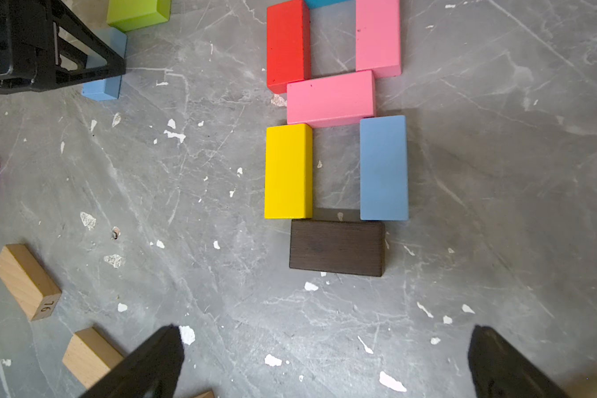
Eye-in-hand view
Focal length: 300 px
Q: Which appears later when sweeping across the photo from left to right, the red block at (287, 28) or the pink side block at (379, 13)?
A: The pink side block.
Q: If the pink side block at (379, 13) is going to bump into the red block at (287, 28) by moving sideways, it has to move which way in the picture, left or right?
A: Left.
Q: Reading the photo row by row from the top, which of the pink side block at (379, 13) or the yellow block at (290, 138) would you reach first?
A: The pink side block.
